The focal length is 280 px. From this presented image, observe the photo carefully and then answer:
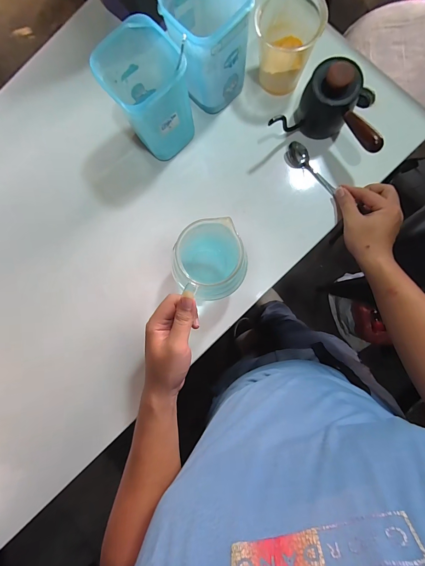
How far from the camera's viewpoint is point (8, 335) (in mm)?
573

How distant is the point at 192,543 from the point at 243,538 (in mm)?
37

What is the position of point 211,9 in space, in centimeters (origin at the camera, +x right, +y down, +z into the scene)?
(-0.1, -38.9, 39.9)

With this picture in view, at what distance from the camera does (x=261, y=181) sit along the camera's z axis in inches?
18.37

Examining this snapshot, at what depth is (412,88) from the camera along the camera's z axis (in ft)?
2.026

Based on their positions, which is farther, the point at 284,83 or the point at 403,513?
the point at 284,83

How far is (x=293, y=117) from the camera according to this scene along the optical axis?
465 mm

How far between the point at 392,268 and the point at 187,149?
36.6 centimetres

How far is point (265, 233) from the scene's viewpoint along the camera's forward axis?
473 mm

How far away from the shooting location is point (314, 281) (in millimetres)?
1348

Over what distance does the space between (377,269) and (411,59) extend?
57.7 centimetres

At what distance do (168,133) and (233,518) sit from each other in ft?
1.454

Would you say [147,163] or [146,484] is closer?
[146,484]

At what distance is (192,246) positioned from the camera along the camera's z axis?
0.406 m

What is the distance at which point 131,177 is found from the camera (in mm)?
488

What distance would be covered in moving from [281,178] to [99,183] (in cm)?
31.3

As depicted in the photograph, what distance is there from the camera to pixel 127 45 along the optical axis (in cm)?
36.6

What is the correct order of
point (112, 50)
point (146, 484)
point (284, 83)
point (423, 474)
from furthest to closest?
point (284, 83), point (112, 50), point (146, 484), point (423, 474)

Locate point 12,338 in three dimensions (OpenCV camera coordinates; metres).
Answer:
(-0.408, 0.113, 0.573)

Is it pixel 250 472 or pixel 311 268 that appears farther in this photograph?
pixel 311 268

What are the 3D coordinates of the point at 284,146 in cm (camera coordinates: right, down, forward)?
(11.9, -22.7, 46.7)

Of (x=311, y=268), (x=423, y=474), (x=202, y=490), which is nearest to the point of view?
(x=423, y=474)

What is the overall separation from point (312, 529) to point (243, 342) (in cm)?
117.2
